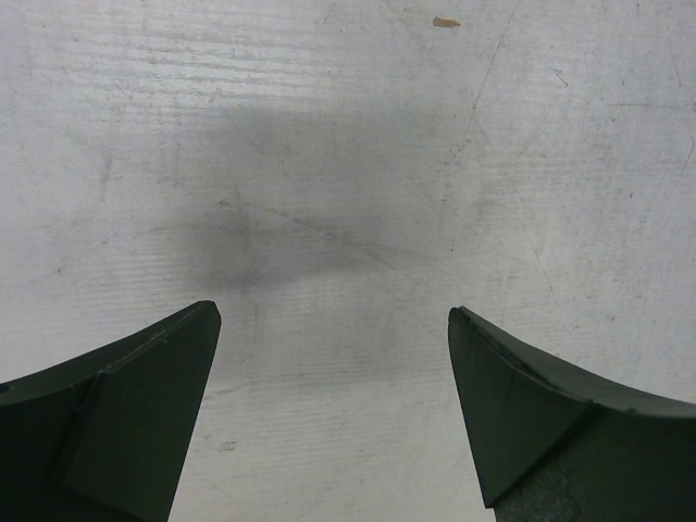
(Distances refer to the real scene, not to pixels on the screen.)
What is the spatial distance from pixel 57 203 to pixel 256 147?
85 mm

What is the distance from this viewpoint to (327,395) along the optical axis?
0.756 ft

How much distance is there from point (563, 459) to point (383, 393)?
173mm

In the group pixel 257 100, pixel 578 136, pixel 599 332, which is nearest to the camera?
pixel 257 100

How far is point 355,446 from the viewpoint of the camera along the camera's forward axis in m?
0.245

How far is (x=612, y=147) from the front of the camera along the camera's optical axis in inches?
8.65

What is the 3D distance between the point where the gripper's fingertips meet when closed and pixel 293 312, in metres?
0.065

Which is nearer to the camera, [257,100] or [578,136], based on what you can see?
[257,100]

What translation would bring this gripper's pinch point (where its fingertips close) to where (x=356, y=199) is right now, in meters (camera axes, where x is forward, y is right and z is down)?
(0.051, 0.010, -0.048)

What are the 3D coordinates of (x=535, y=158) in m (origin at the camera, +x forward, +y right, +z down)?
(0.213, 0.095, -0.054)

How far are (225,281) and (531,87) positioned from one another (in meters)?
0.171

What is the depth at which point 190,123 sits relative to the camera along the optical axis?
17.5cm

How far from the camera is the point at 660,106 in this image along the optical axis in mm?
218

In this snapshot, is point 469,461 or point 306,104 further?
point 469,461

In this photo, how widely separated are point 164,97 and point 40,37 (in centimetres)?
4.5

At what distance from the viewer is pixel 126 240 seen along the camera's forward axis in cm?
18.5

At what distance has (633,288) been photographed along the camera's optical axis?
9.94 inches

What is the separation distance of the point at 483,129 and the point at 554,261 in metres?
0.085

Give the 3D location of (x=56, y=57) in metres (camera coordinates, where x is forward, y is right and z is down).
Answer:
(0.159, -0.109, -0.079)

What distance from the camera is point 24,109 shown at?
0.162m

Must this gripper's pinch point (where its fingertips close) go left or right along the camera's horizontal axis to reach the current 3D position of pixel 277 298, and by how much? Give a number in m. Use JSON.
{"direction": "left", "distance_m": 0.028}

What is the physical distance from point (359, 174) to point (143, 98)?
9.5 cm

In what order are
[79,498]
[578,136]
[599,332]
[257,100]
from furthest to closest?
[599,332], [578,136], [257,100], [79,498]

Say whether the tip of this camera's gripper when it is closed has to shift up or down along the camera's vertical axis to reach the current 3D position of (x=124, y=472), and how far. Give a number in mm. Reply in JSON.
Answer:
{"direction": "down", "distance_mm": 27}

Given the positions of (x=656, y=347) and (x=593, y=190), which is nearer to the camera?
(x=593, y=190)

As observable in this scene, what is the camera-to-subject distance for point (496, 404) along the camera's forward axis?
102 millimetres

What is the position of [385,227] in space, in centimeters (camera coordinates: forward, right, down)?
(20.7, 1.9, -1.8)
